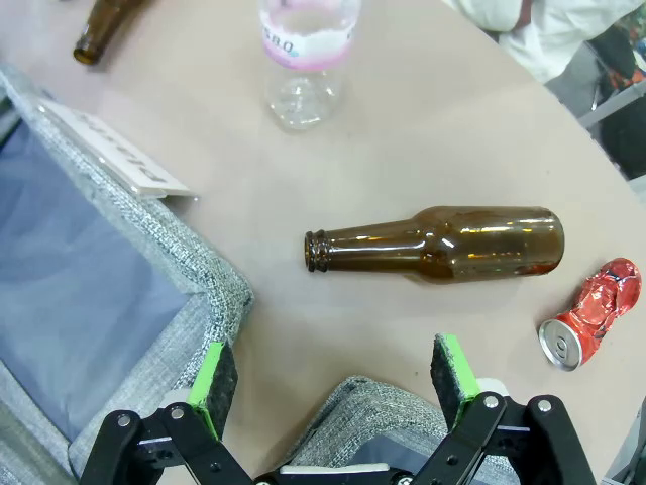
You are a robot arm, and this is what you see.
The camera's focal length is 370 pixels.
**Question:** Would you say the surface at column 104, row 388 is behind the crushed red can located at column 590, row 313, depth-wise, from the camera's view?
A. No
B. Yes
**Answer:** A.

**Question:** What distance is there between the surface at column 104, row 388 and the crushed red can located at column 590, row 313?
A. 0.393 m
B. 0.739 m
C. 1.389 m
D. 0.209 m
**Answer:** A.

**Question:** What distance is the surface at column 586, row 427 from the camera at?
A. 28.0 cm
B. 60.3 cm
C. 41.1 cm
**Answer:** A.

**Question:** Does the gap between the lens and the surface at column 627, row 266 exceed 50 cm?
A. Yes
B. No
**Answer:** B.

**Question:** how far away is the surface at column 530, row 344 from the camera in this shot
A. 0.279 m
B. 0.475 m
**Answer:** A.

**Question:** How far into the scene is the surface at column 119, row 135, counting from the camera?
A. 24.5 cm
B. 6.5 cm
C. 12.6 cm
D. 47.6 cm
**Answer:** A.

